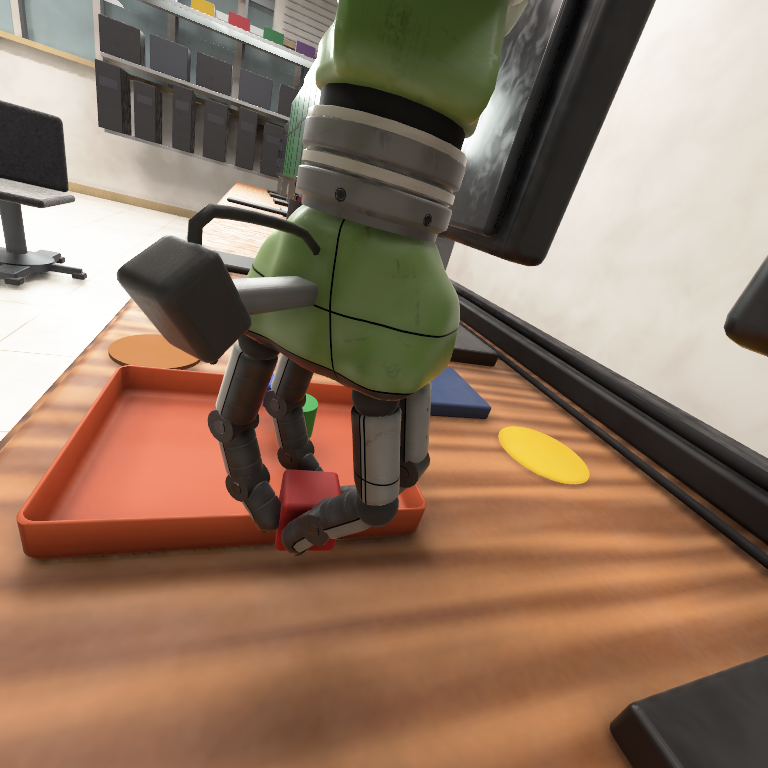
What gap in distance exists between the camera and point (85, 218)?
13.894 ft

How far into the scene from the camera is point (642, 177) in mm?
2485

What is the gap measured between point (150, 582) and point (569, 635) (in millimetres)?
283

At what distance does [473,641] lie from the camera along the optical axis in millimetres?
244

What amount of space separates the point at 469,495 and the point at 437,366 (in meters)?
0.268

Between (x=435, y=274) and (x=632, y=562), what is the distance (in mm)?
369

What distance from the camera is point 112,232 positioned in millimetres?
3991

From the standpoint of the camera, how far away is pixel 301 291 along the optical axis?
12.0 cm

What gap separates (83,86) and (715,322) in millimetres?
7552

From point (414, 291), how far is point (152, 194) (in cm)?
735.3

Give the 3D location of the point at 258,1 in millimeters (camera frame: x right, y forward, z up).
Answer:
(-1705, 5072, 5198)

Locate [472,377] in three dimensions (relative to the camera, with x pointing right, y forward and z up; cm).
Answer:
(16.2, 68.3, 1.2)

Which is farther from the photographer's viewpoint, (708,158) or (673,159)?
(673,159)

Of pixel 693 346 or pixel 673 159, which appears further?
pixel 673 159

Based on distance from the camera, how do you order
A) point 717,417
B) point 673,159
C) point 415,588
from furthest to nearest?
point 673,159 > point 717,417 > point 415,588

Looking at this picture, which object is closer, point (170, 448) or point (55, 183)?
point (170, 448)

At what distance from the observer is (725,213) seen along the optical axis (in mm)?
2037

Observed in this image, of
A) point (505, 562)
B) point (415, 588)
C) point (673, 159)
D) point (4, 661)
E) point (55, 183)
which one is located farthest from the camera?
point (55, 183)

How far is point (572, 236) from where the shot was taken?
2974mm

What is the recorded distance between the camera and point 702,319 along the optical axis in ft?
6.870

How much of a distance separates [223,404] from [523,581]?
26.8 centimetres

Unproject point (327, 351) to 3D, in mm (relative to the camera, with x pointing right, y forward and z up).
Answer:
(-20, 133, 12)

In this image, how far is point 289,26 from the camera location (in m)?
5.188
